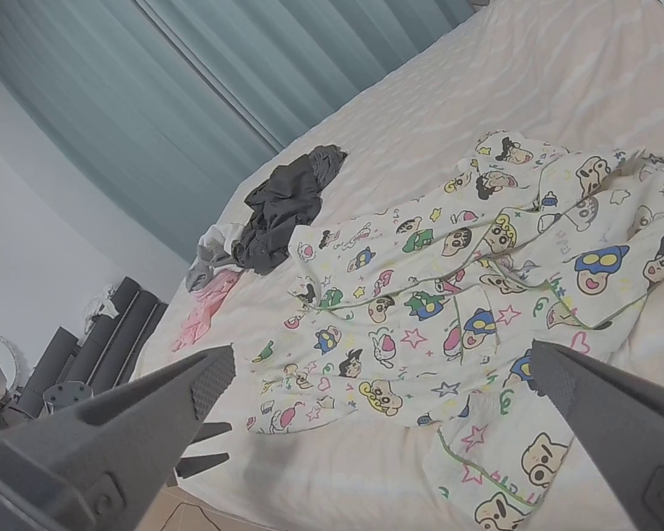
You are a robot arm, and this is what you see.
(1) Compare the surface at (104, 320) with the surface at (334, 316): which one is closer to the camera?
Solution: The surface at (334, 316).
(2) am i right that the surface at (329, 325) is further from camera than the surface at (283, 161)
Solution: No.
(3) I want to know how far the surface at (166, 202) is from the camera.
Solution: 237.2 centimetres.
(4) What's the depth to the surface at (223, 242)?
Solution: 87.6 centimetres.
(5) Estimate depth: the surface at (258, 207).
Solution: 94.1 centimetres.
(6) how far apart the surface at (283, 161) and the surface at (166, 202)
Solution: 147.7 centimetres.
